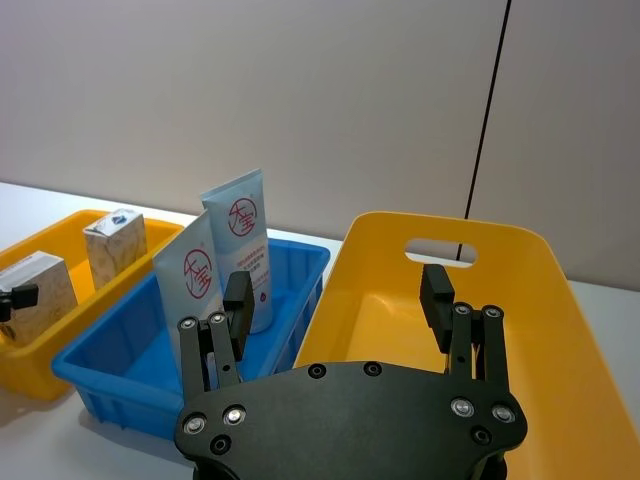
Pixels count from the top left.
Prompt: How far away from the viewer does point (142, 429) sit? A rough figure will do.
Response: about 33cm

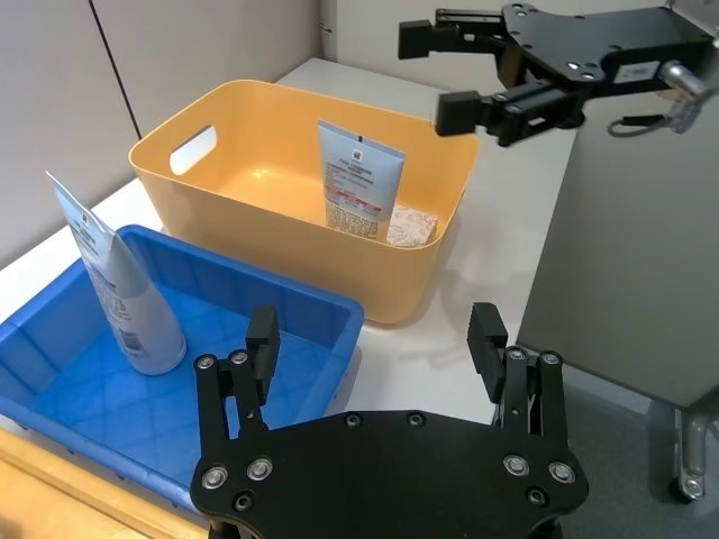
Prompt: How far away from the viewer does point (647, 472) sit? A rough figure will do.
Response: about 110cm

